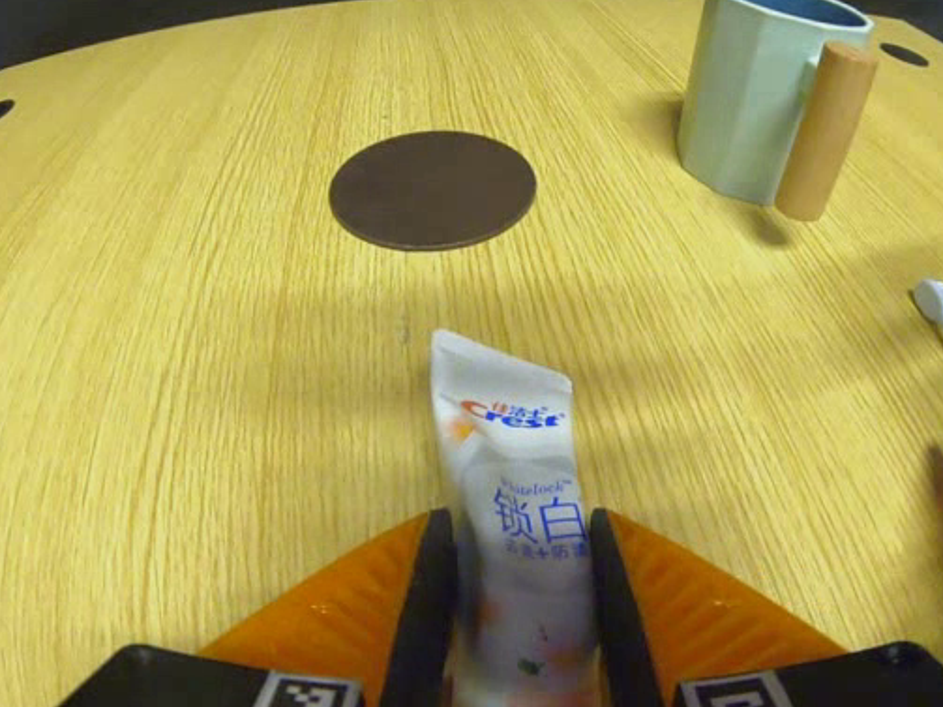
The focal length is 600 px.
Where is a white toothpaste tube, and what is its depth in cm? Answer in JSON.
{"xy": [495, 460], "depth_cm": 14.1}
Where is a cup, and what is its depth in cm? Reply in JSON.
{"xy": [771, 19], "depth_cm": 20.5}
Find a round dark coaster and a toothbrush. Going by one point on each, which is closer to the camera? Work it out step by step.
Round dark coaster: pixel (430, 194), depth ≈ 27.0 cm
Toothbrush: pixel (938, 300), depth ≈ 22.1 cm
Depths: 22.1 < 27.0
Closer: toothbrush
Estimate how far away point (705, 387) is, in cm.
20.0
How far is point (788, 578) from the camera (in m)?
0.15
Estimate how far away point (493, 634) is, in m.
0.11
